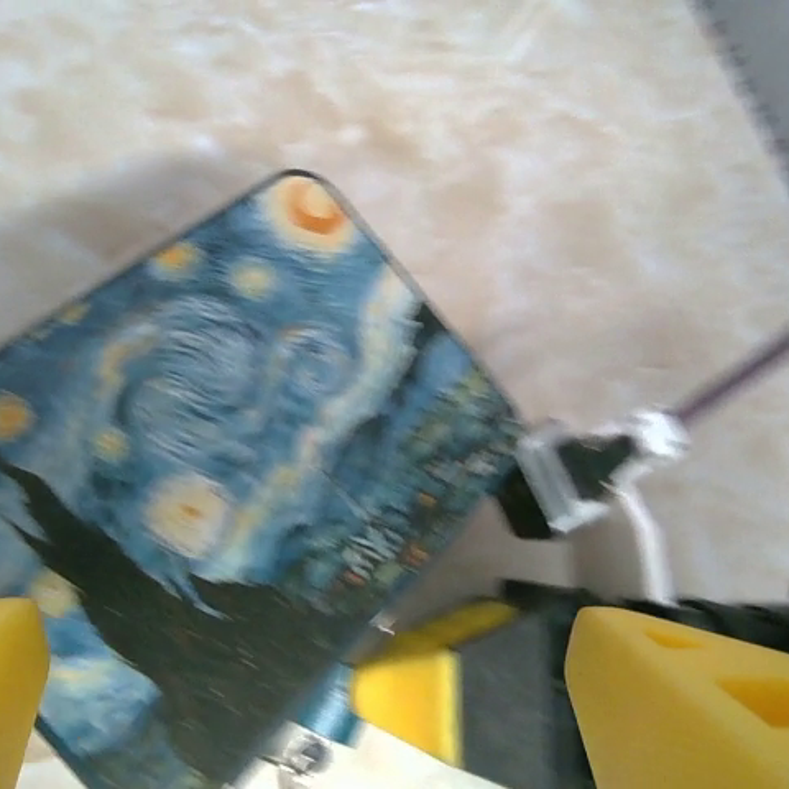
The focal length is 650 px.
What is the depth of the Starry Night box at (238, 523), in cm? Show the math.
Actual size ~ 12.5 cm
Opposite edges: (61, 311), (344, 651)
Apparent size = sqrt((344 - 61)**2 + (651 - 311)**2) = 442 px
Depth = focal length * actual size / apparent size = 650 * 12.5 / 442 = 18.4 cm
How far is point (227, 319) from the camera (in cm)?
19.9
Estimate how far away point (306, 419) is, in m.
0.199
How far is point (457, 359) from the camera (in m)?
0.226
